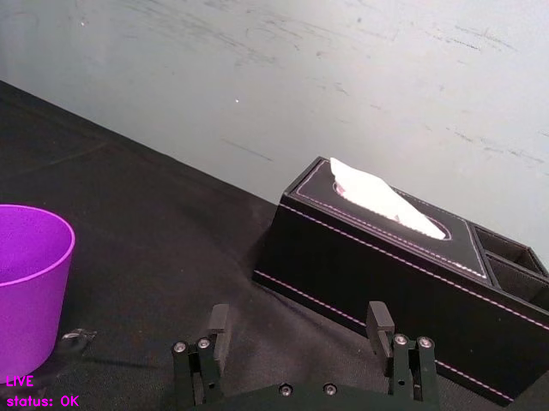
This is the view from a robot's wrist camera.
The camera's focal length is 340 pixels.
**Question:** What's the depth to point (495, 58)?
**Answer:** 51.6 centimeters

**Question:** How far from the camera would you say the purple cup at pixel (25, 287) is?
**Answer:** 14.7 centimeters

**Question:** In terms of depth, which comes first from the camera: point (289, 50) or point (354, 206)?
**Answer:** point (354, 206)

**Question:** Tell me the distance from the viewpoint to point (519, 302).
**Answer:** 23.8 centimeters

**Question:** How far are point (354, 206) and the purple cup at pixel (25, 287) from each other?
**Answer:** 23.1 centimeters

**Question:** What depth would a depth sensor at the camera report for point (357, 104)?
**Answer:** 60.9 centimeters

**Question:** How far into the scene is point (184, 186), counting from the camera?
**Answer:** 41.9 centimeters

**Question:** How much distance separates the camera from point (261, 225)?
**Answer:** 39.7 centimeters

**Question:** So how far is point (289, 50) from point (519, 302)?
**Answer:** 54.3 centimeters

